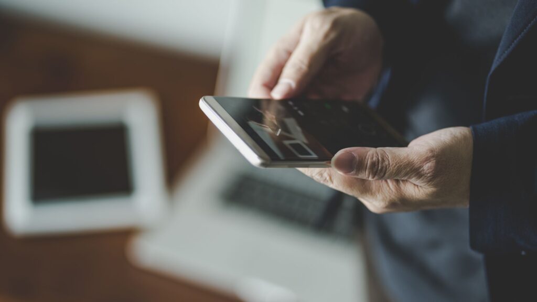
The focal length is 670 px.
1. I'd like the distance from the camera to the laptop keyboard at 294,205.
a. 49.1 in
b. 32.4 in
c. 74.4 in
b
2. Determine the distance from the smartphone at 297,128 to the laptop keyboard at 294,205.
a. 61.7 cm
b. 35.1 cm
b
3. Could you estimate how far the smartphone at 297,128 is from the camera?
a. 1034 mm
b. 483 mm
b
